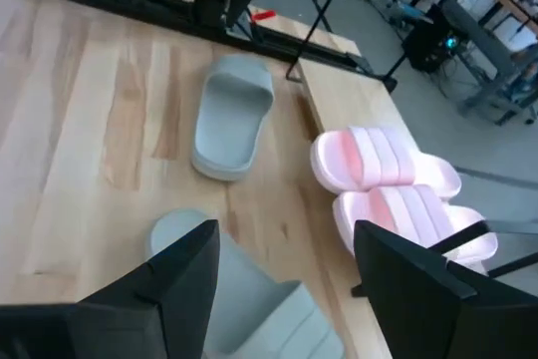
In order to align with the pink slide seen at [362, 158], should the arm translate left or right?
right

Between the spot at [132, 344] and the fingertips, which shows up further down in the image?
the spot at [132, 344]

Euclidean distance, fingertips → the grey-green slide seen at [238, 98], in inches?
~15.4 inches

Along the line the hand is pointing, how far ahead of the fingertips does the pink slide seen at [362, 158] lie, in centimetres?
~28.6 centimetres

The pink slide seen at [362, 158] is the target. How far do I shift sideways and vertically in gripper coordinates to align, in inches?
right 4.3 inches, then down 2.5 inches

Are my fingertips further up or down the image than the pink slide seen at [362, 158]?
down

